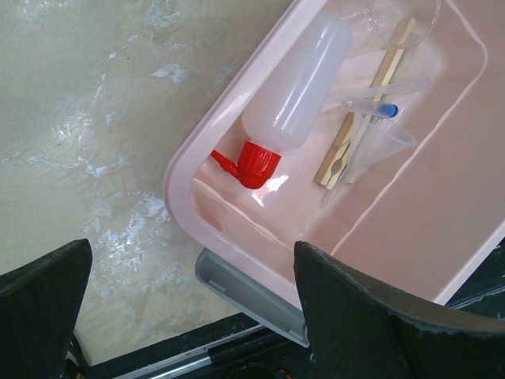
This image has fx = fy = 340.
Vertical direction of the pink tub at (413, 225) from the small translucent-white squeeze bottle in the frame: down
In image coordinates, the gripper lies on the following side of the pink tub at (413, 225): left.
Horizontal move in the image needed to bring the small translucent-white squeeze bottle to the pink tub at (413, 225): right.
